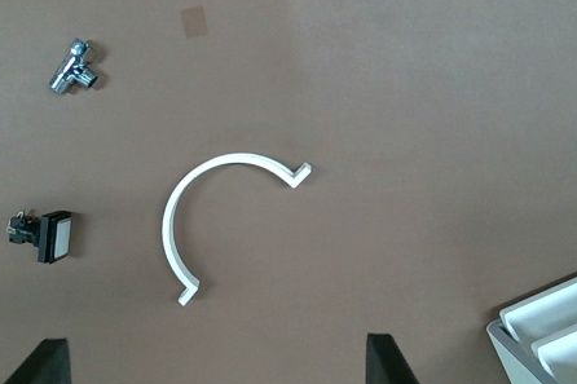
The approach-axis offset between the TCP and the white curved strip is 35.2cm.
Relative to where the gripper currently aims, the white curved strip lies 5.1cm right and 1.0cm up.
